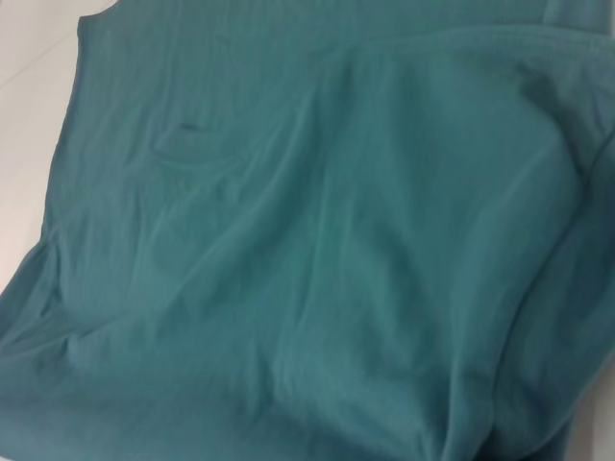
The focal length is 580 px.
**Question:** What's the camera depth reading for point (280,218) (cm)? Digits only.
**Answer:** 32.3

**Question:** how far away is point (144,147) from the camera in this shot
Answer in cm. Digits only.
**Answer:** 45.8

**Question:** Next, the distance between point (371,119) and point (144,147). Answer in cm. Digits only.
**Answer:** 22.8

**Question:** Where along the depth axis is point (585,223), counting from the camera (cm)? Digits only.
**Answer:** 21.7

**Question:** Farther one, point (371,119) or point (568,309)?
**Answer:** point (371,119)

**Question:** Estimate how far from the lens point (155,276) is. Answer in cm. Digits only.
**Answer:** 39.4

